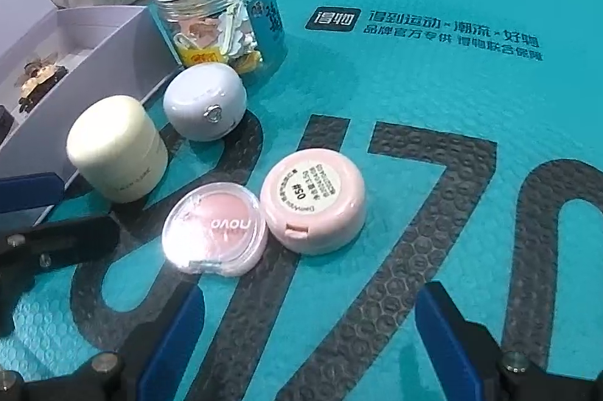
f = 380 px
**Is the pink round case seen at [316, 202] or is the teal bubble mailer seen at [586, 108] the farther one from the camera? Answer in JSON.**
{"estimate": "teal bubble mailer"}

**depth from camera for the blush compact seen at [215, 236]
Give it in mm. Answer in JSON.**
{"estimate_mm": 175}

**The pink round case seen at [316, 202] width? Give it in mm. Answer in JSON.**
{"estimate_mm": 46}

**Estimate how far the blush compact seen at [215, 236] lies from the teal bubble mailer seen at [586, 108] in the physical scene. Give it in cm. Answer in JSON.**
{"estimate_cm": 23.6}

